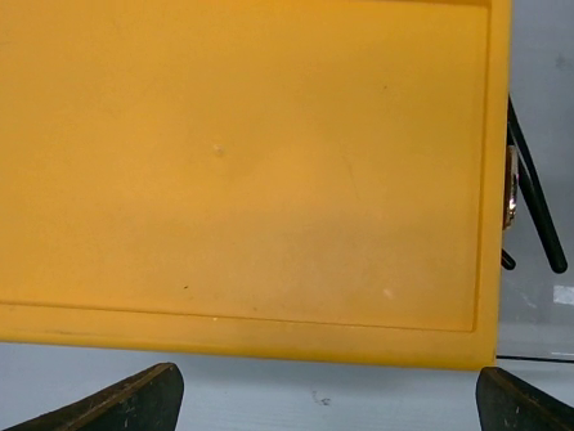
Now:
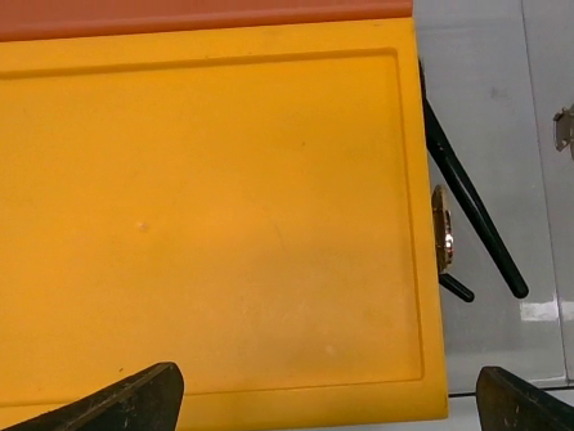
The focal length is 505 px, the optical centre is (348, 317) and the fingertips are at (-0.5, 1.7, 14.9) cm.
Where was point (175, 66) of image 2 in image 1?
out of view
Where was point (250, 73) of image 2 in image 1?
[342, 9]
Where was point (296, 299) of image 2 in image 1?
[361, 240]
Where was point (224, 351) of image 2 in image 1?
[285, 282]
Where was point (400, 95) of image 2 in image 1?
[488, 50]
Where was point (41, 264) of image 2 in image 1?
[118, 176]
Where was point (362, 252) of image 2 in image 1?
[430, 203]
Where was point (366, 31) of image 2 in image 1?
out of view
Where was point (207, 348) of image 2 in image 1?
[270, 276]
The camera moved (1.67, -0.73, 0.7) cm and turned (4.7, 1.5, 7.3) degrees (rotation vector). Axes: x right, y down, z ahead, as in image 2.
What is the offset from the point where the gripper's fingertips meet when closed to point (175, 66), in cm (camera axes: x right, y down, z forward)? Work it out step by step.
Same point in image 1: out of view, so can't triangulate
Depth ≈ 20.3 cm
Right of the camera = (x - centre x) × depth / focal length = (175 - 348) × 20.3 / 505 = -7.0 cm
Down from the camera = (y - centre y) × depth / focal length = (66 - 317) × 20.3 / 505 = -10.1 cm
From the fingertips = (right, down, depth) - fingertips = (-7.0, -10.1, 20.3) - (-0.5, 1.7, 14.9) = (-6.5, -11.8, 5.4) cm
Is that point where the fingertips would close? no
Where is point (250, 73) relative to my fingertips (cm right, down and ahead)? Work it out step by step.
Same point in image 1: (342, 9)
Lens distortion: small
Corrected for the turn = (342, 9) rotated by (-4.7, -1.5, -7.3) degrees = (294, 67)
Parallax in x = 294 - 250 = 44 px
Pixels from centre = 294 - 348 = -54 px
Depth = (focal length × move right - pixels from centre × move ahead) / parallax = (505 × 1.67 - (-54) × 0.7) / 44 = (843.35 - (-37.8)) / 44 = 881.15 / 44 = 20.0 cm
Right of the camera = (x - centre x) × depth / focal length = (250 - 348) × 20.0 / 505 = -3.9 cm
Down from the camera = (y - centre y) × depth / focal length = (73 - 317) × 20.0 / 505 = -9.7 cm
From the fingertips = (right, down, depth) - fingertips = (-3.9, -9.7, 20.0) - (-0.5, 1.7, 14.9) = (-3.4, -11.4, 5.1) cm
Is that point where the fingertips would close? no
